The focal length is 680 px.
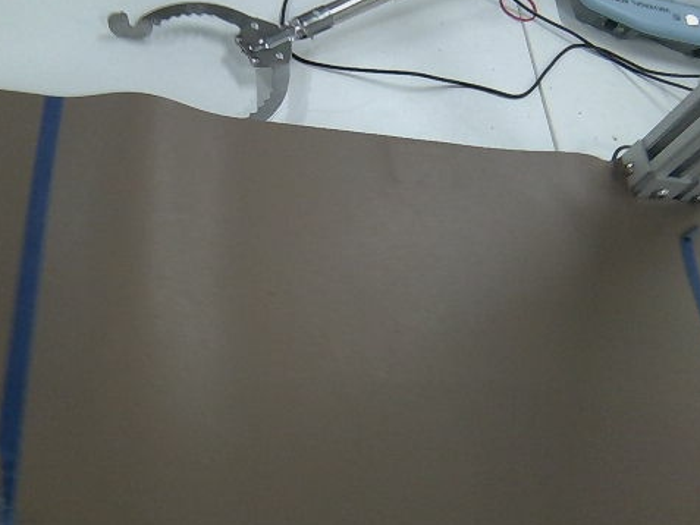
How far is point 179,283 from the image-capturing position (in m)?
0.374

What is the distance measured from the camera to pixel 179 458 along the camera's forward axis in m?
0.333

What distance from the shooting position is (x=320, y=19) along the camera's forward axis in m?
0.587

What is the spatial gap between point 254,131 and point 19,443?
0.227 m

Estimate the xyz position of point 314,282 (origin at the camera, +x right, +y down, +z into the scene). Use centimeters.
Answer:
(-2.1, 1.2, 39.7)

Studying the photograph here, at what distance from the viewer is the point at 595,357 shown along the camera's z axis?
0.423 metres

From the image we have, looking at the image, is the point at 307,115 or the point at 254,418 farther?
the point at 307,115

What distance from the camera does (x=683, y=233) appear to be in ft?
1.607

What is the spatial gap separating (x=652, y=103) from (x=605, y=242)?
1.030 feet

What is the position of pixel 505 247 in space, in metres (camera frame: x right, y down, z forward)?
(0.100, -0.010, 0.444)

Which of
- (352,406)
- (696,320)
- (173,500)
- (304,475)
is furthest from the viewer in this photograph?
(696,320)

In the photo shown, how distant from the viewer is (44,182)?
38.0 centimetres

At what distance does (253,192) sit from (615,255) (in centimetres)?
24.5

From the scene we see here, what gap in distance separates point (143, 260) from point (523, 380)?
22.8 cm

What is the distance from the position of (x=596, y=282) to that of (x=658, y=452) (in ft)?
0.357

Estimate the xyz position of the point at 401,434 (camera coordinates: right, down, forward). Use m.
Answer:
(0.027, 0.092, 0.368)

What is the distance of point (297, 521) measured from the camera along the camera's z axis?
335 millimetres

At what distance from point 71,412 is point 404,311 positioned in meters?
0.189

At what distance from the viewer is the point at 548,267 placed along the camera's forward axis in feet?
1.461

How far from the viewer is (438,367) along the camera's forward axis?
1.289ft

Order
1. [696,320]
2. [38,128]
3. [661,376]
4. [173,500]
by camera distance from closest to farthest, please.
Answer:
1. [173,500]
2. [38,128]
3. [661,376]
4. [696,320]

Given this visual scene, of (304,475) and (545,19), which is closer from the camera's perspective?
(304,475)
